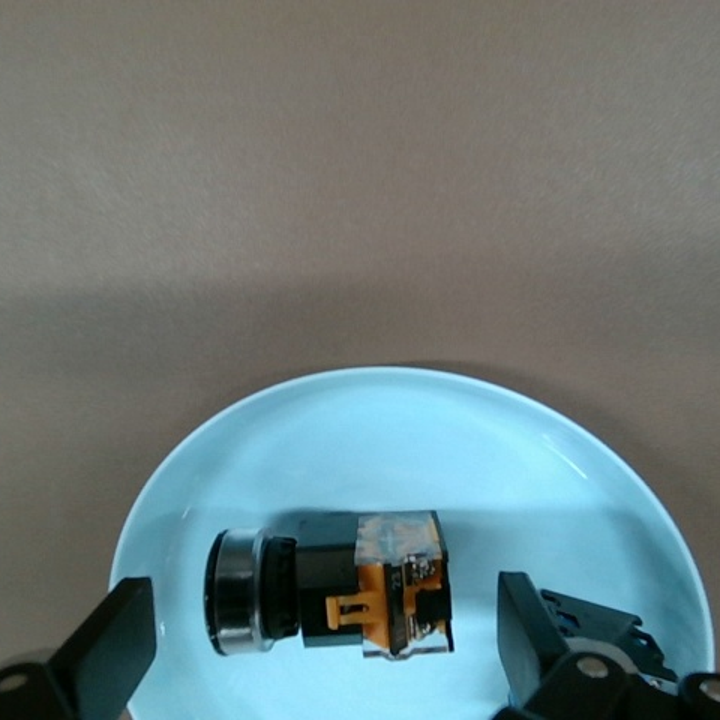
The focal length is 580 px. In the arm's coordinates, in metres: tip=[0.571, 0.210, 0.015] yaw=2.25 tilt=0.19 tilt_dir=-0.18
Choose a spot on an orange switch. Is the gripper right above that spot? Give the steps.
Orange switch: pixel (330, 585)
Where the gripper would land: (329, 586)
Offset right in the picture ≈ 0.003 m
Offset up in the picture ≈ 0.008 m
Picture right, in the arm's axes = (cos(yaw), sin(yaw)) = (cos(2.25), sin(2.25)) = (-0.628, 0.778)
Picture up, in the arm's axes = (-sin(yaw), cos(yaw)) = (-0.778, -0.628)
Move = offset right × picture right + offset up × picture up = 0.003 × (-0.628, 0.778) + 0.008 × (-0.778, -0.628) = (-0.008, -0.003) m
New position = tip + move = (0.571, 0.210) + (-0.008, -0.003) = (0.563, 0.207) m
Distance to move = √((-0.008)² + (-0.003)²) = 0.009 m
Lined up (within 0.02 m)? 0.009 < 0.02, so yes
